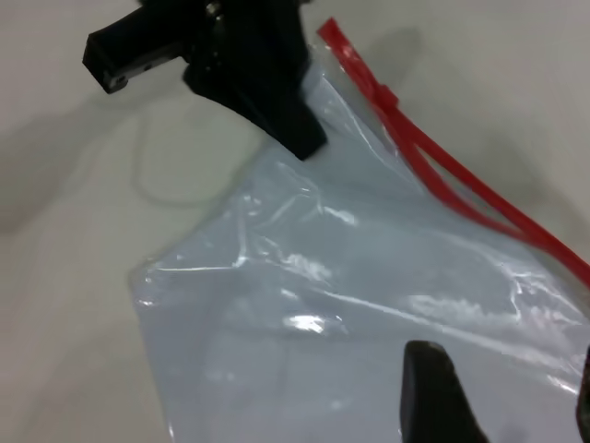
Is the point at <29, 103> located more distant from the camera compared to the point at <368, 18>? Yes or no? yes
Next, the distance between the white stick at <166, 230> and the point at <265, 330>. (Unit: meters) I don't see any white stick in this image.
which one is more distant the point at <78, 266> or the zipper at <442, 176> the point at <78, 266>
Depth estimate for the bag at <350, 305>, please. (Unit: meters) approximately 0.306 meters
